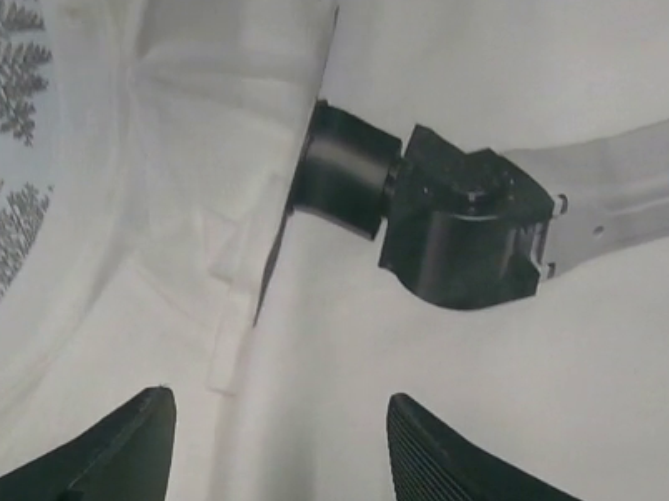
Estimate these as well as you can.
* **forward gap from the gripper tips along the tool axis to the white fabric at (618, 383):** 1.6 inches.
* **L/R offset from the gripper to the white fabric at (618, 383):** 4.3 inches to the right.
